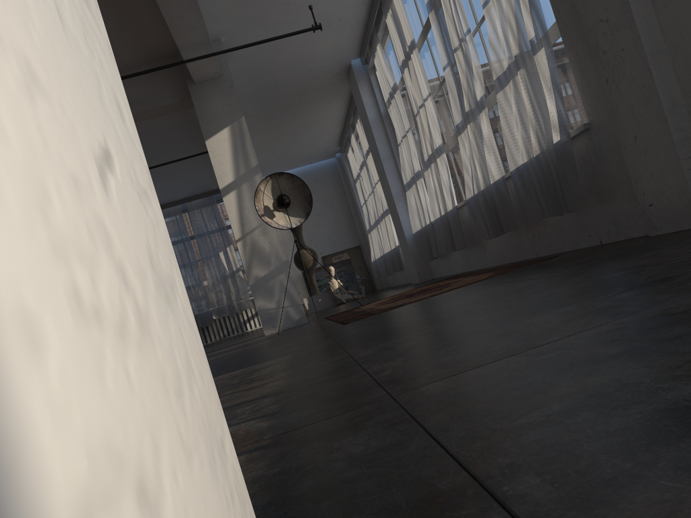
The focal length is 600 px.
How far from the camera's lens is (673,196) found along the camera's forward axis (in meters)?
3.36

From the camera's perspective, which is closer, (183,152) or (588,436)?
(588,436)

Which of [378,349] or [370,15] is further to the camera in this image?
[370,15]

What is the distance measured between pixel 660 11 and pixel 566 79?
1318mm

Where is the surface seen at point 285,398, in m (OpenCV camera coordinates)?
(-0.24, 0.36, 1.70)

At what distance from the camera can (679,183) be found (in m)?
3.28

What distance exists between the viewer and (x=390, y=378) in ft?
4.88

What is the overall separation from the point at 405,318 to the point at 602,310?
182 cm

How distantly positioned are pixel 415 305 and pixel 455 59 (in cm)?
327

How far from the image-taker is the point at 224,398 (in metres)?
2.16

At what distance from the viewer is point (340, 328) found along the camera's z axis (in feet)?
13.8

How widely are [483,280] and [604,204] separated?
3.38 ft

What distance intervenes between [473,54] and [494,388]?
520 cm

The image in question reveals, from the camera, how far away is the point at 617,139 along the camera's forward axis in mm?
3927

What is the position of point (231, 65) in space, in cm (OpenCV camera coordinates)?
(-209, -308, 891)

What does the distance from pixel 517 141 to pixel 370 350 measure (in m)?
3.37

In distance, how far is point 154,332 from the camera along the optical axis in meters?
0.19

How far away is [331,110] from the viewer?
494 inches

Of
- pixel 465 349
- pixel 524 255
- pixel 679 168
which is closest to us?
pixel 465 349

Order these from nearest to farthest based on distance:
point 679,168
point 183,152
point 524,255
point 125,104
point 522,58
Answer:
point 125,104 → point 679,168 → point 522,58 → point 524,255 → point 183,152

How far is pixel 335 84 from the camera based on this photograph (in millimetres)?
11104

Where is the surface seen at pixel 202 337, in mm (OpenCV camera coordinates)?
(-4532, 1760, 16046)

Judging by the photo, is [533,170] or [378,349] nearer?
[378,349]
